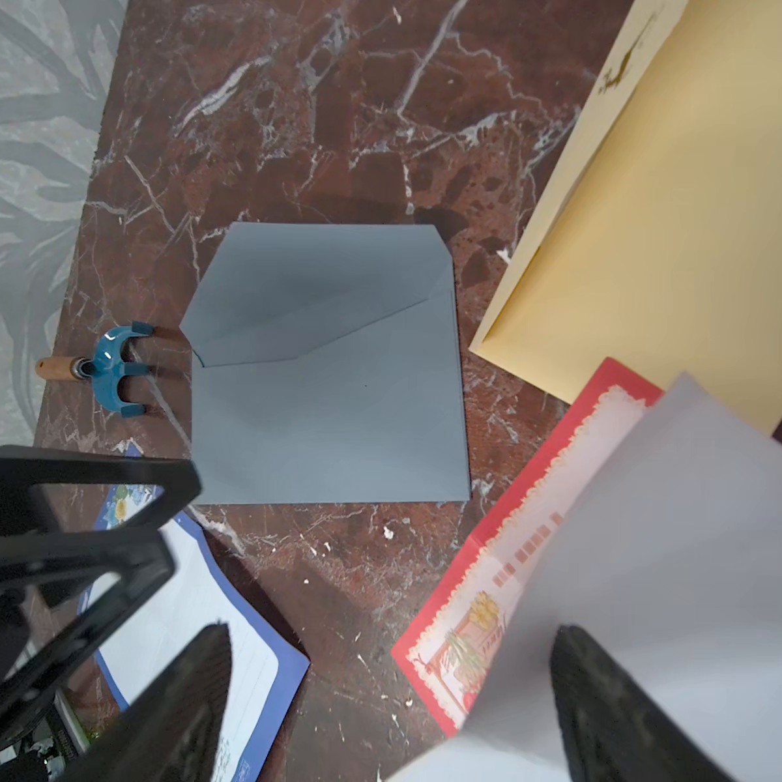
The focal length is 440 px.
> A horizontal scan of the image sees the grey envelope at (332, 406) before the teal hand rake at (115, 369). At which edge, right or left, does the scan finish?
left
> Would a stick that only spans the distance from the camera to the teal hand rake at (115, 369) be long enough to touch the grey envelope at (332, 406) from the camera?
yes
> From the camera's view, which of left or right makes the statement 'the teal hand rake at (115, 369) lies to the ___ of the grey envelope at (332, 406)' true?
left
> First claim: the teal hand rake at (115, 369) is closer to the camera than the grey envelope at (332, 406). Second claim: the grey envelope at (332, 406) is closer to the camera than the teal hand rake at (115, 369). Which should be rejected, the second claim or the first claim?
the first claim
